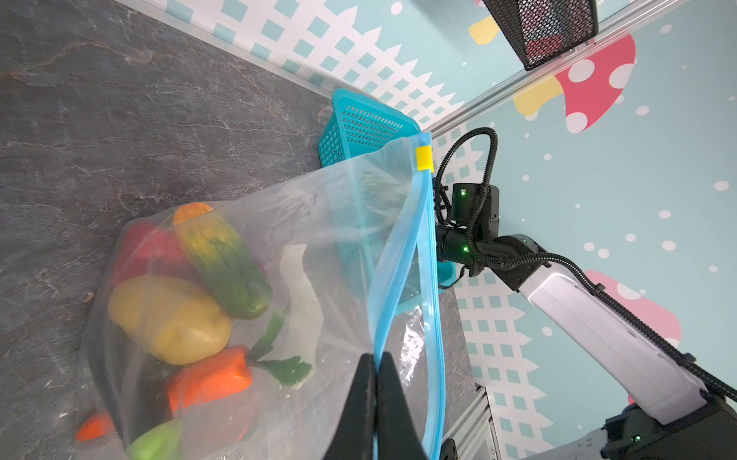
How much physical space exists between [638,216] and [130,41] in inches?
35.21

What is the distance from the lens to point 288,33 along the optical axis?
1.476ft

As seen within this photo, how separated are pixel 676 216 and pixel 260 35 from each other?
2.731 ft

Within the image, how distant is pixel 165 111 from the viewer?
1.075ft

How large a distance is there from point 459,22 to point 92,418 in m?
0.72

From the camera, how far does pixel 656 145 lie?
514 mm

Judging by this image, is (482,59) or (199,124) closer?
(199,124)

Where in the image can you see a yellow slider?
(423, 157)

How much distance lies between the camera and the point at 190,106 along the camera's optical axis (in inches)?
13.82

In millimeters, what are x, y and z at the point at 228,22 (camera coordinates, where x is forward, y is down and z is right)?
(413, -300, -234)

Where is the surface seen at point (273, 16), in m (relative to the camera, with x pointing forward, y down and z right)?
(0.419, -0.312, -0.163)

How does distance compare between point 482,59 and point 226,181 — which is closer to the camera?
point 226,181

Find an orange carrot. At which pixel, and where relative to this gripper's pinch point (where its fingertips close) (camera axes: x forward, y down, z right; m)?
(207, 378), offset (0.121, 0.072, -0.138)

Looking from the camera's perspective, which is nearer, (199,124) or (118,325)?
(118,325)

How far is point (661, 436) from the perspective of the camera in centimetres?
26.2

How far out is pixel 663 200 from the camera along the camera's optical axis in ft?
1.66

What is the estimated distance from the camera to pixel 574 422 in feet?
1.94

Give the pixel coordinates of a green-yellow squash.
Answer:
(223, 266)

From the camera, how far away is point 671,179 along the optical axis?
50.0cm

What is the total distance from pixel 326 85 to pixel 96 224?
1.530ft
